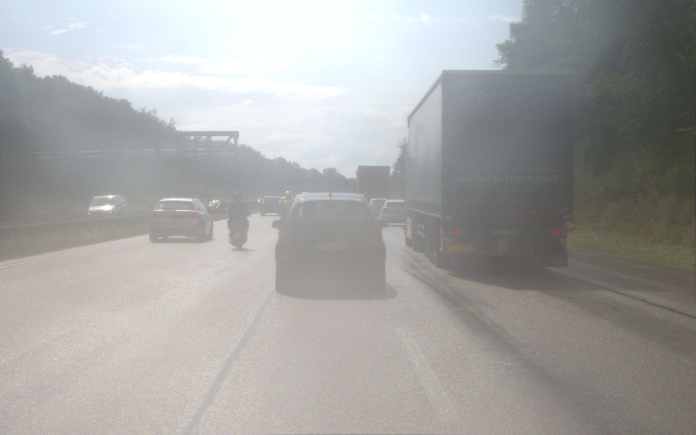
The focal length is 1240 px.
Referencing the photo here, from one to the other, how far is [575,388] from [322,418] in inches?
100

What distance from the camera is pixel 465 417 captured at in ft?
28.7

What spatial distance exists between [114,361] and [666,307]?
9.12 m

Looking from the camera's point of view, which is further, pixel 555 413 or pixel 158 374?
pixel 158 374

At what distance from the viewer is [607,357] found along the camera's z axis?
12.1 meters

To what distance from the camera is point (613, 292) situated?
20280mm

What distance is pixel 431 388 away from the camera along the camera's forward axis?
9.94 meters

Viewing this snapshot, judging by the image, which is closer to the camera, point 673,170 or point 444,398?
point 444,398

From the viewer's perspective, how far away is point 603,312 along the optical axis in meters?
16.6

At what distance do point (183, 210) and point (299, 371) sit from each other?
3022 cm

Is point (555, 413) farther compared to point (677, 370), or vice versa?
point (677, 370)

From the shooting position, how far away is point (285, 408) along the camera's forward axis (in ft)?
29.3

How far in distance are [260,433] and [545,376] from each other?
133 inches

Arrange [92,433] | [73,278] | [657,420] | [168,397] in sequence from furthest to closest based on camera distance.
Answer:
[73,278] → [168,397] → [657,420] → [92,433]

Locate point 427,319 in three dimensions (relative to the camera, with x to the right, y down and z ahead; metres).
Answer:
(1.03, 1.32, 15.53)

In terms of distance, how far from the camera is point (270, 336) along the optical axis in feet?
44.4

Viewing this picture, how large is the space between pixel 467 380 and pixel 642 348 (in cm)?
309

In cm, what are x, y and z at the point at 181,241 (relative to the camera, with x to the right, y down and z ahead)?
(-543, 94, 4108)

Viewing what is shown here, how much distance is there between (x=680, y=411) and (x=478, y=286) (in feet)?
39.9

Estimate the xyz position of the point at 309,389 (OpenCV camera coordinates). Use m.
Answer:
(-0.29, 1.42, 10.06)

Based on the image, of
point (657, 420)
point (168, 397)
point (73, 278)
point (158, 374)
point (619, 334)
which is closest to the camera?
point (657, 420)

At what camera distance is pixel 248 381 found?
10.4m

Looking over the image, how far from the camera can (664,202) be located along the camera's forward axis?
153ft
